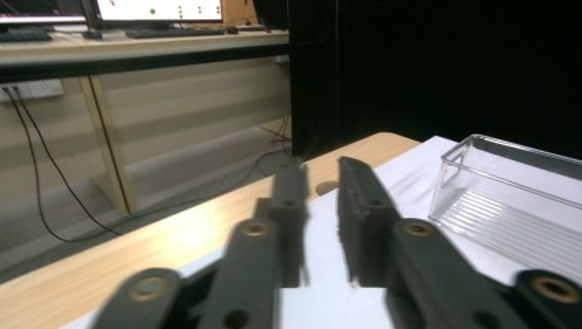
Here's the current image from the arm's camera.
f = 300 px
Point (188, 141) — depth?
1.47 m
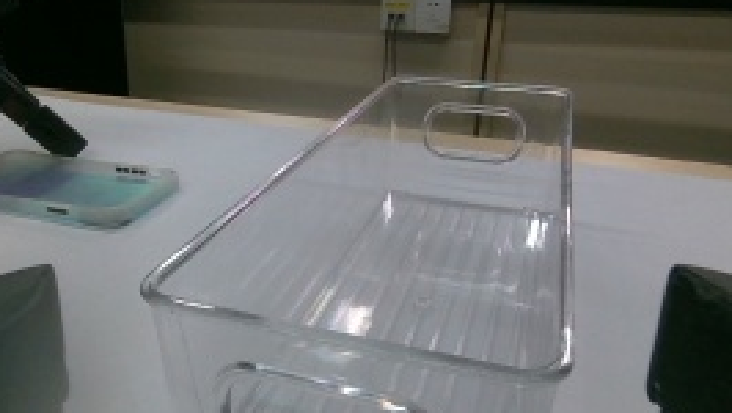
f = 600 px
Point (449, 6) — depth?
1.48 m
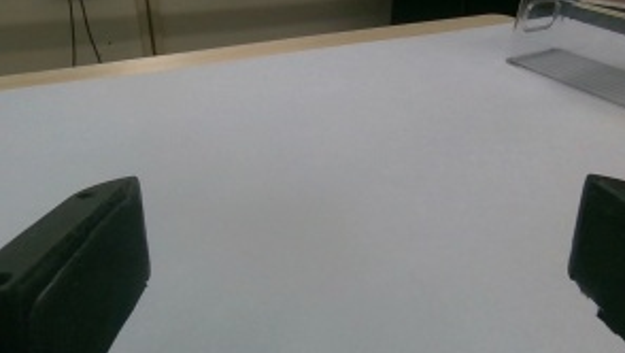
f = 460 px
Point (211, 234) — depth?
0.24 m
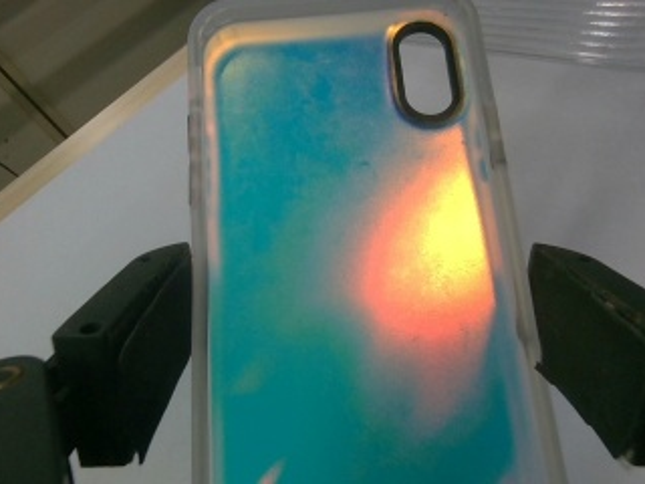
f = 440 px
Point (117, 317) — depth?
0.07 m
